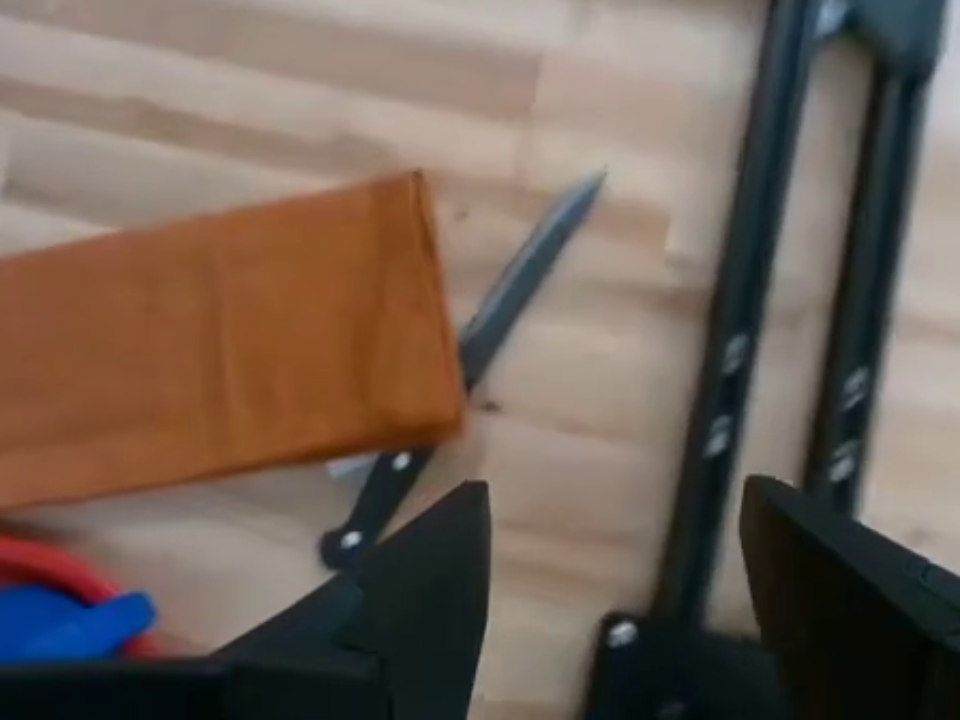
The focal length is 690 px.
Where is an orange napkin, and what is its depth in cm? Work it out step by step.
Location: (193, 341)
Edges: (161, 226), (201, 478)
Size in the image = √((201 - 161)² + (478 - 226)²) = 255 px
Physical size ≈ 11.7 cm
Distance = focal length × physical size / size in the image = 690 × 11.7 / 255 = 31.7 cm
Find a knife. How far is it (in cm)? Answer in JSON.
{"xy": [472, 367], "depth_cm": 31.3}
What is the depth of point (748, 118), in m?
0.324
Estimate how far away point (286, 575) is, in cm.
30.5
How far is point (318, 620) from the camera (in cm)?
6.2
